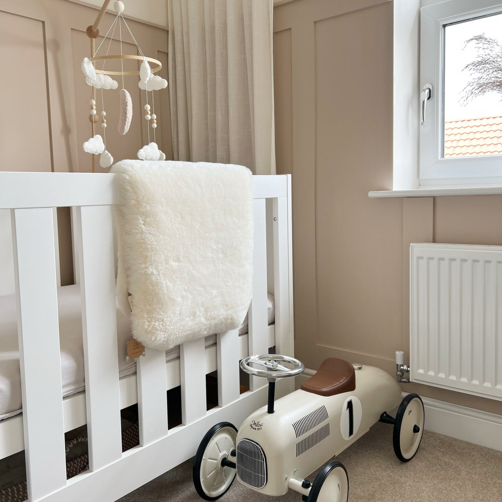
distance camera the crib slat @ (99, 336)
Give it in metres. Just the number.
1.44

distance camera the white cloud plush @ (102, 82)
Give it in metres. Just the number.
1.76

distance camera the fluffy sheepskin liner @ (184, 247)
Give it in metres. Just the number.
1.53

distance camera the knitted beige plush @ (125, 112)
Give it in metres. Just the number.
1.72

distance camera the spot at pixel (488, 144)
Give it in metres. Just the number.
1.95

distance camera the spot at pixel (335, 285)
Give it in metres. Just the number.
2.14

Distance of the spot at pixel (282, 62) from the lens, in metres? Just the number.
2.18

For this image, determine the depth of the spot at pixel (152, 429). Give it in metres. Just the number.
1.54

